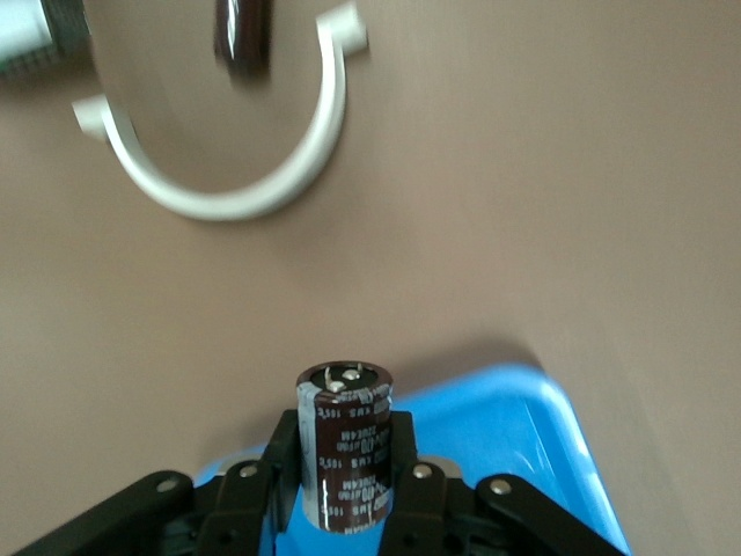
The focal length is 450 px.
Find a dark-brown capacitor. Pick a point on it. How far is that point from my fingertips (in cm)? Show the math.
Where the fingertips would meet: at (346, 452), depth ~ 16.4 cm
Dark-brown capacitor: at (344, 405), depth ~ 12.9 cm
Ahead = object depth - fingertip depth = 12.9 - 16.4 = -3.5 cm
Right of the fingertips ~ 0.2 cm
Down from the fingertips ~ -2.7 cm
Total distance = sqrt(ahead**2 + right**2 + down**2) = sqrt((-3.5)**2 + 0.2**2 + (-2.7)**2) = 4.4 cm
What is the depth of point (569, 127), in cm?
26.7
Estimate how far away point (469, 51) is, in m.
0.272
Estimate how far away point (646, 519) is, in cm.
28.6
